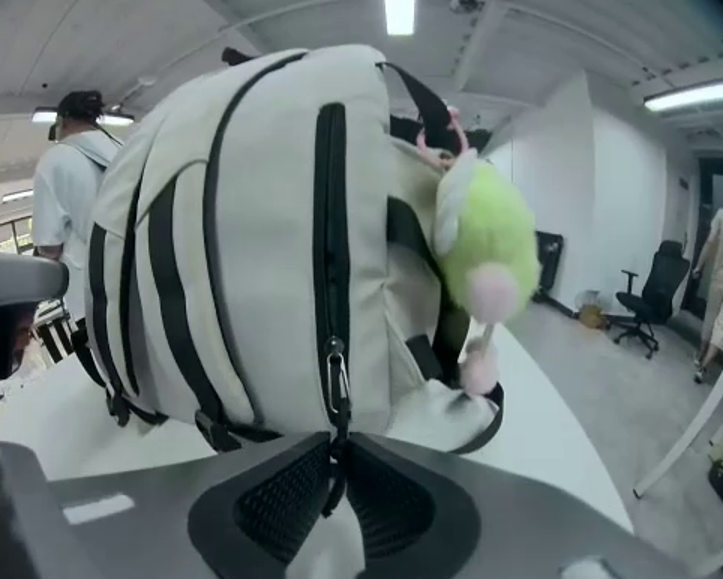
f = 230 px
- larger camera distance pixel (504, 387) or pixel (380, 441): pixel (504, 387)
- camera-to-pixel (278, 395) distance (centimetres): 10.9
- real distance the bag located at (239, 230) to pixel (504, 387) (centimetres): 26.5
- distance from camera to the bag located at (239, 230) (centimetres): 9.9
